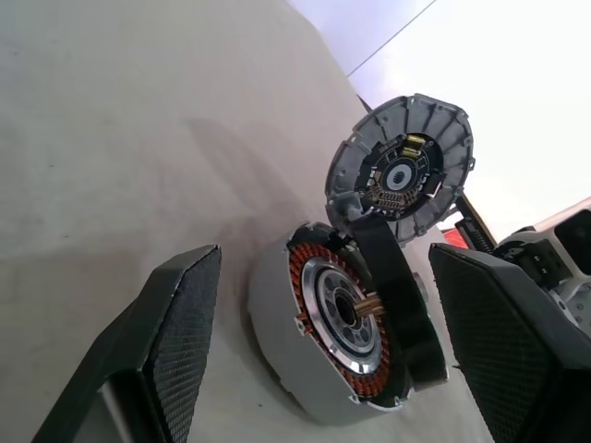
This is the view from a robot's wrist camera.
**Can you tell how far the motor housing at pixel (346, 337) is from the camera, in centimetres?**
14.0 cm

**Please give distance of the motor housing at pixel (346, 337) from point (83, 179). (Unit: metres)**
0.107 m

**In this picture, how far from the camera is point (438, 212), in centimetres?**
19.4 cm

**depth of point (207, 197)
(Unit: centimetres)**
15.2 cm

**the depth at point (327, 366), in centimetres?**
12.0 cm

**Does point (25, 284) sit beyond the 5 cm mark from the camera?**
yes

